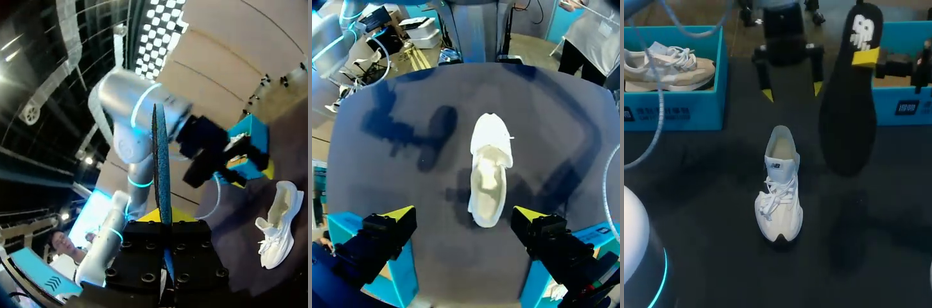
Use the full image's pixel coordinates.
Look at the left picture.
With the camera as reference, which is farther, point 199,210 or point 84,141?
point 84,141

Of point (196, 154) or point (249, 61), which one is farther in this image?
point (249, 61)

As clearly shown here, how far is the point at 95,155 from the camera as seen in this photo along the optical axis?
647.8 centimetres

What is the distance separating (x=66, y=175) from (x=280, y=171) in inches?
267.31

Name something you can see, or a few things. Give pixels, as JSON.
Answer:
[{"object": "insole", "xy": [161, 160]}]

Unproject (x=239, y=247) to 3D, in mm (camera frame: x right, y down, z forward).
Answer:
(347, 398, 381)

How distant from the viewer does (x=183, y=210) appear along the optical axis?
1991 mm

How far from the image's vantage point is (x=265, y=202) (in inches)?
15.13

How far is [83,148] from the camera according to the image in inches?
220.94

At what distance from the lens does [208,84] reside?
2142 mm

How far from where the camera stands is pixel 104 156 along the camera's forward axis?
6.81 metres

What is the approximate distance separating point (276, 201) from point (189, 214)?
1914mm

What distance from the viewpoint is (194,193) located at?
6.568 ft

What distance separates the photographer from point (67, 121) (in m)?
4.33

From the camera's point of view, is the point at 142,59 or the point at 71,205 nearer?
the point at 142,59

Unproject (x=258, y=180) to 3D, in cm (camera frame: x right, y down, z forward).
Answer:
(48.6, 12.3, 48.3)

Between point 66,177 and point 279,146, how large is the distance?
684.0cm

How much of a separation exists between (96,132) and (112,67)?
3.15 m
